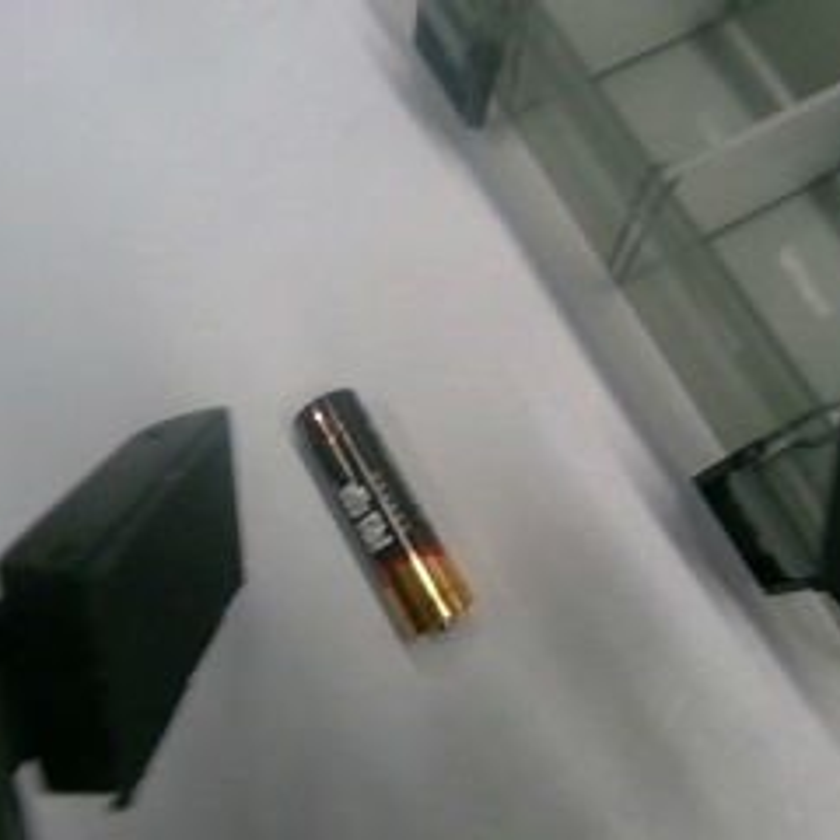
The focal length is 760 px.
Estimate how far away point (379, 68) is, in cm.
18.4
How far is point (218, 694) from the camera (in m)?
0.15
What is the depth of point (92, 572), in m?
0.06
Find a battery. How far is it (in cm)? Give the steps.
Location: (425, 589)
Endpoints: (323, 395), (444, 628)
Size in pixels = √((444 - 323)² + (628 - 395)²) = 263 px
Actual size ≈ 5.0 cm
Depth = focal length · actual size / size in pixels = 760 · 5.0 / 263 = 14.4 cm
